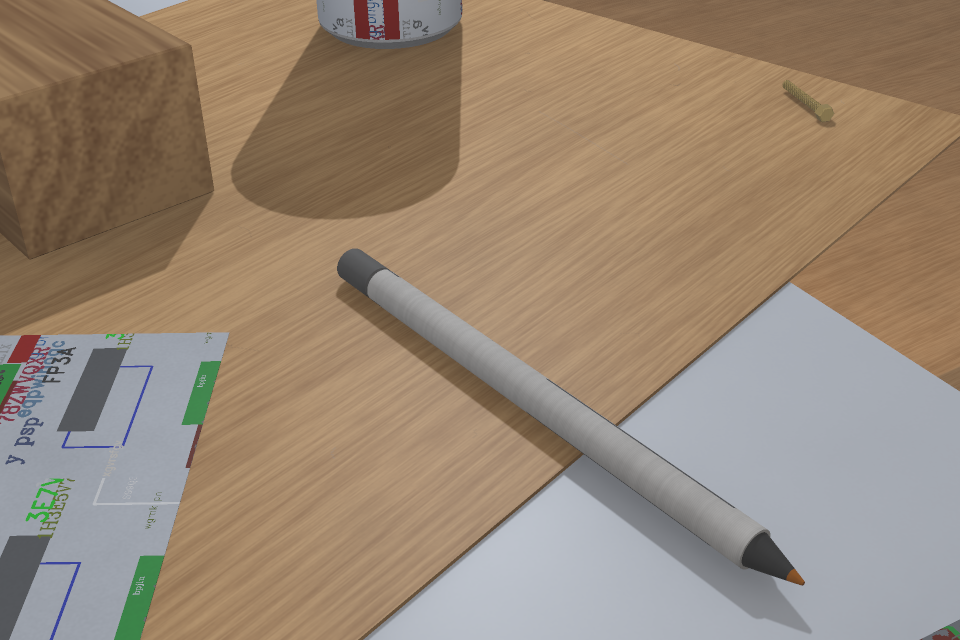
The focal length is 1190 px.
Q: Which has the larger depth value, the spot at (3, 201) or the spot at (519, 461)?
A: the spot at (3, 201)
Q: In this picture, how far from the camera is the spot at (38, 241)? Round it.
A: roughly 31 cm
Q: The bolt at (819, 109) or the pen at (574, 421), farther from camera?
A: the bolt
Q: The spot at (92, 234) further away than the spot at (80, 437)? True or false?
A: true
